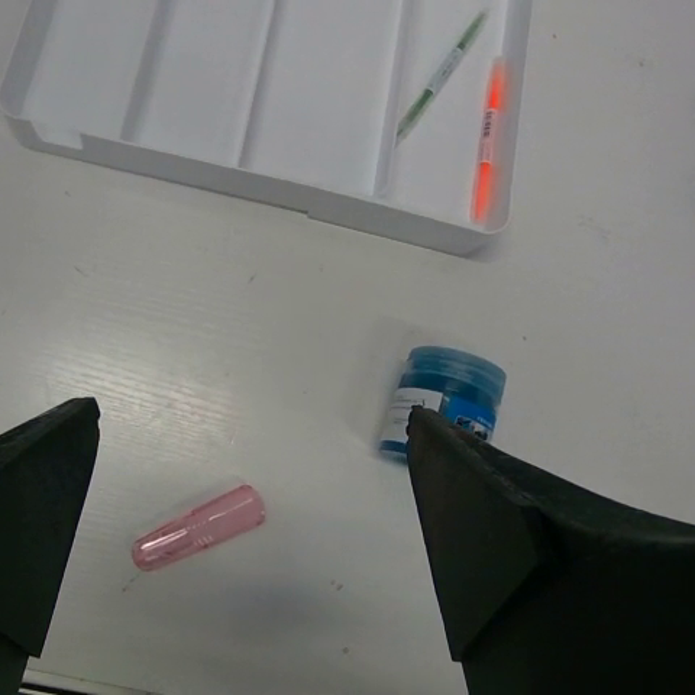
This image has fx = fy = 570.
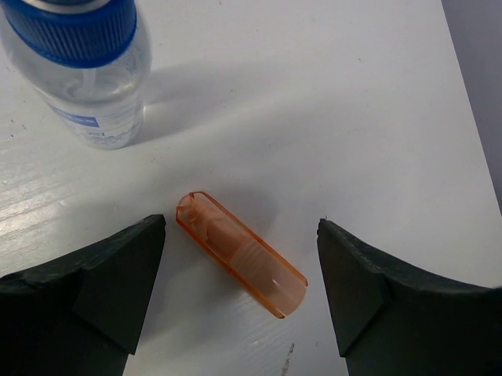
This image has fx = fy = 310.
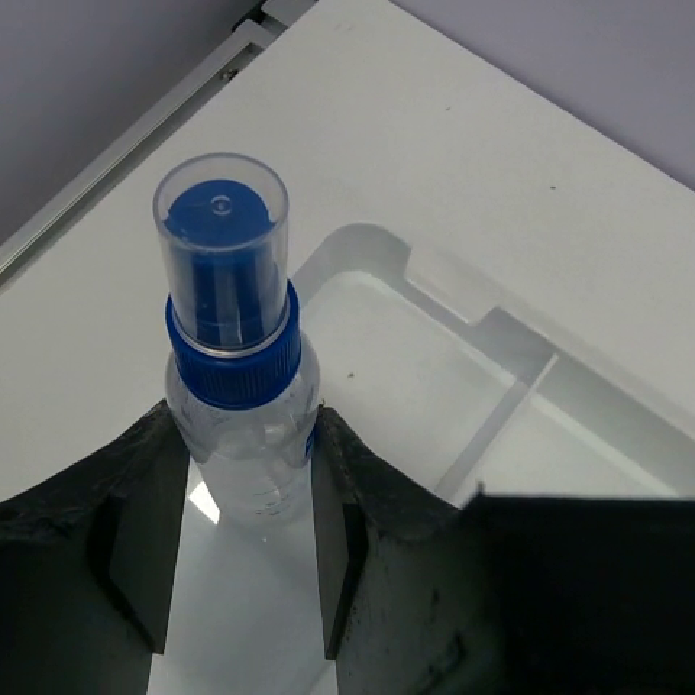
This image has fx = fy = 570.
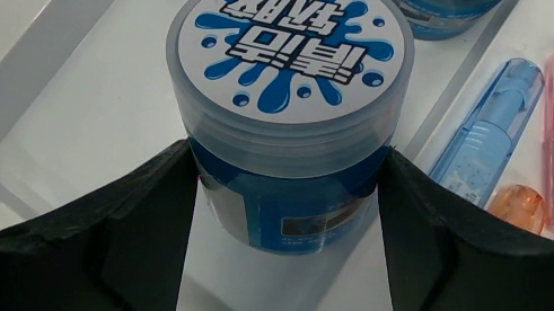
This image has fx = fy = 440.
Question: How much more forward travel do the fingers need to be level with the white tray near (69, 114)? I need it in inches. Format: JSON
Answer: {"estimate_in": 1.8}

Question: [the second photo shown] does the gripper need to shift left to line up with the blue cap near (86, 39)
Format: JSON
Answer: {"estimate": true}

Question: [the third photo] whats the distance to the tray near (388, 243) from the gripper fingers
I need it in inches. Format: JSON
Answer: {"estimate_in": 3.4}

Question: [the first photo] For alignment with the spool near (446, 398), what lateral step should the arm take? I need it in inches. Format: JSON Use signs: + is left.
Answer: {"left_in": -4.3}

